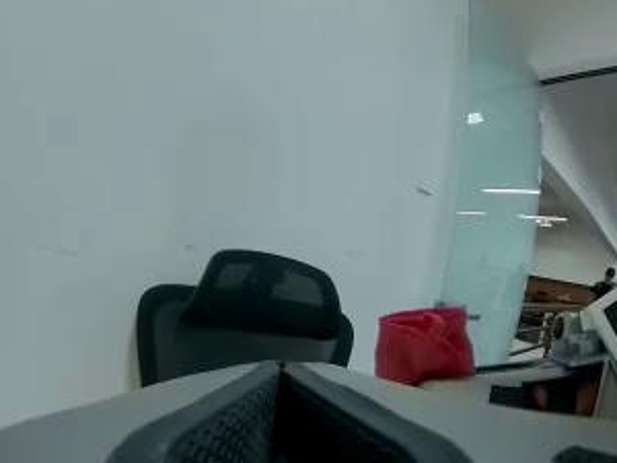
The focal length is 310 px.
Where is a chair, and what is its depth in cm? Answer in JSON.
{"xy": [237, 326], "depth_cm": 65.0}
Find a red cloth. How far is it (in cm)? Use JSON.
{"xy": [424, 346], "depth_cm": 18.6}
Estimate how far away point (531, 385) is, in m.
0.140
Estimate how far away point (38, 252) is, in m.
0.561
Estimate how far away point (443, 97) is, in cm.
111.8
